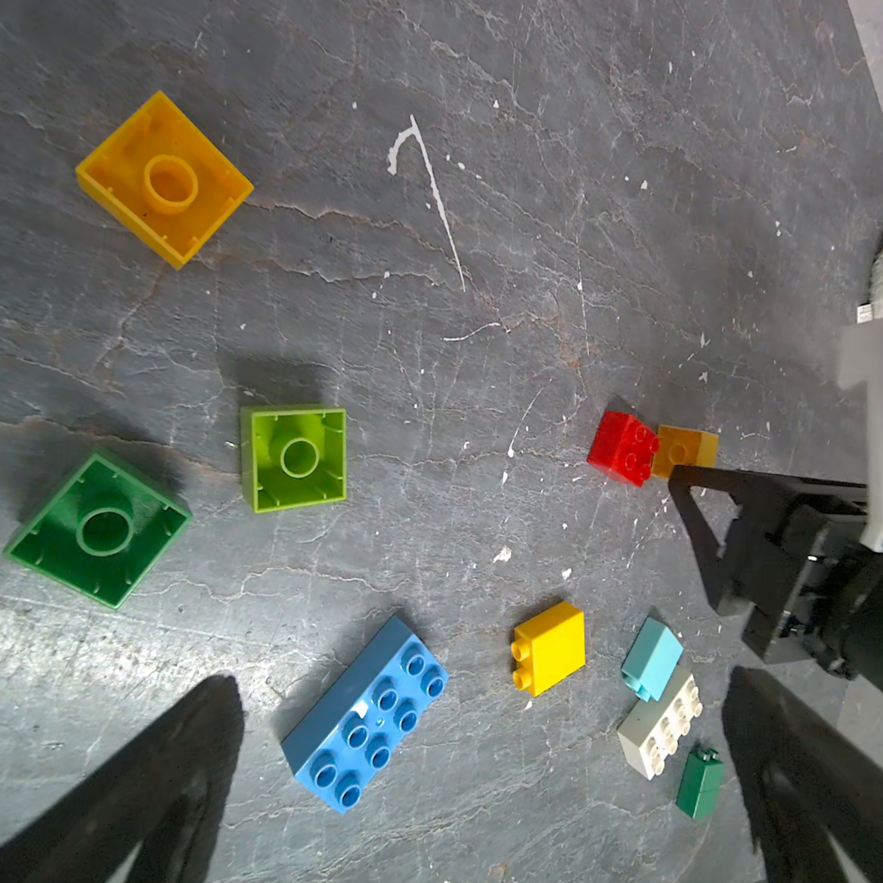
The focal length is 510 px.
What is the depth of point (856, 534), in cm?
20.2
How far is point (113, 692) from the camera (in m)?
0.168
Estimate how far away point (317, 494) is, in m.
0.180
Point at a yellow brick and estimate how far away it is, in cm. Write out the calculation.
Position in the image: (549, 650)
Edges: (517, 667), (583, 629)
Apparent size = sqrt((583 - 517)**2 + (667 - 629)**2) = 76 px
Actual size ~ 4.2 cm
Distance from the camera = focal length * actual size / apparent size = 510 * 4.2 / 76 = 28.2 cm
